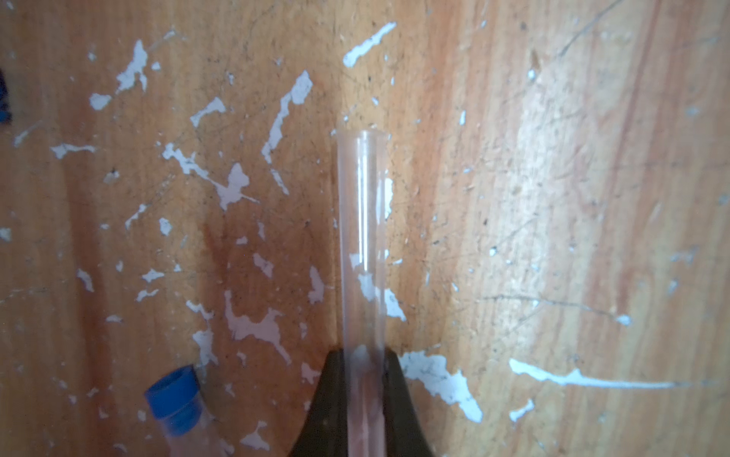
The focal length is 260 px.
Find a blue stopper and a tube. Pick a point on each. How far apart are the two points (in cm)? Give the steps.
Blue stopper: pixel (171, 394), depth ~ 10.0 cm
Tube: pixel (363, 316), depth ~ 9.2 cm
Gap across the image ~ 8.1 cm
Depth gap = 10.0 - 9.2 = 0.8 cm
Straight-line distance = sqrt(gap across the image**2 + depth gap**2) = sqrt(8.1**2 + 0.8**2) = 8.1 cm
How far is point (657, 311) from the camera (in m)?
0.08
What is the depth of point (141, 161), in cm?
10.0
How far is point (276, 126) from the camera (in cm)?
9.0
